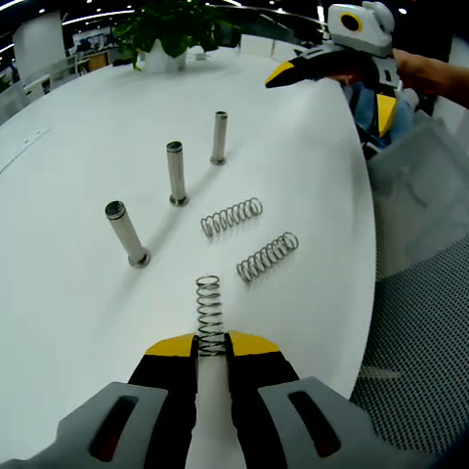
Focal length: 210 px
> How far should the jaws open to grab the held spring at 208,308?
I'd estimate 0.6 inches.
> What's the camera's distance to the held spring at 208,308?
Close to 5.3 inches.
